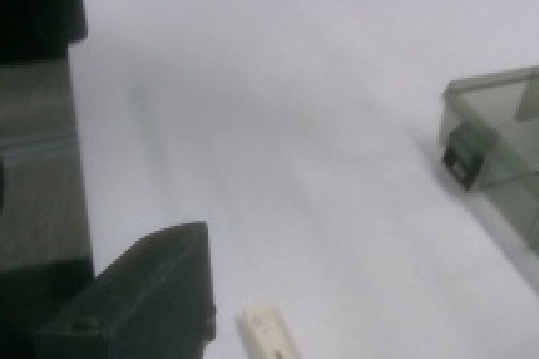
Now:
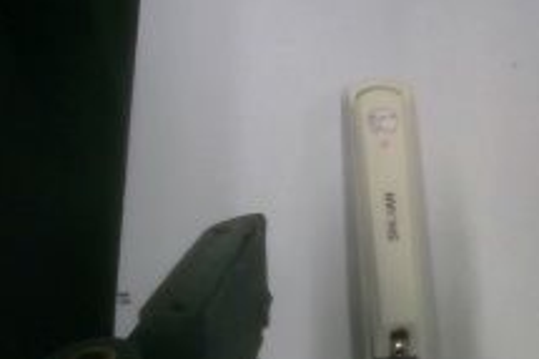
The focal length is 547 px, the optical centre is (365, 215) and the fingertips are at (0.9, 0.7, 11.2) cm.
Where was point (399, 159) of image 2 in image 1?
[277, 333]
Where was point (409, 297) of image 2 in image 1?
out of view
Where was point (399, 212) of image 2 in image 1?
out of view
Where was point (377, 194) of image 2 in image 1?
[269, 353]
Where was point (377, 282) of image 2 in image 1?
out of view
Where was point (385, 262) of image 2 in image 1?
out of view
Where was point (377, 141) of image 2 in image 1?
[261, 330]
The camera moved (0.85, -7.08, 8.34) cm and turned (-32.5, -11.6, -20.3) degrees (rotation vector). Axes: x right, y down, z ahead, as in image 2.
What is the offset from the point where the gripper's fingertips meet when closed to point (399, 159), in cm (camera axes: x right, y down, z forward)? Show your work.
Match in image 1: (277, 333)
Lens distortion: small
With the camera's turn undone = (277, 333) rotated by (32.5, 11.6, 20.3) degrees = (408, -1)
Disparity in y = -1 - 159 = -160 px
Pixels from centre = -1 - 215 = -216 px
Depth = (focal length * move down - pixels from centre * move ahead) / disparity = (547 * (-7.08) - (-216) * 8.34) / (-160) = (-3872.76 - (-1801.44)) / (-160) = -2071.32 / (-160) = 12.9 cm
Right of the camera = (x - centre x) * depth / focal length = (399 - 365) * 12.9 / 547 = 0.8 cm
Down from the camera = (y - centre y) * depth / focal length = (159 - 215) * 12.9 / 547 = -1.3 cm
Offset = (right, down, depth) - fingertips = (0.8, -1.3, 12.9) - (0.9, 0.7, 11.2) = (-0.1, -2.0, 1.7) cm
Would the fingertips close on that exact spot? no
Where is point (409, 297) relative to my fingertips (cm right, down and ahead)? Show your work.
Match in image 1: out of view, so can't triangulate
Estimated depth: about 12.0 cm
Right of the camera = (x - centre x) * depth / focal length = (409 - 365) * 12.0 / 547 = 1.0 cm
Down from the camera = (y - centre y) * depth / focal length = (297 - 215) * 12.0 / 547 = 1.8 cm
Offset = (right, down, depth) - fingertips = (1.0, 1.8, 12.0) - (0.9, 0.7, 11.2) = (0.1, 1.1, 0.8) cm
Would the fingertips close on that exact spot? maybe
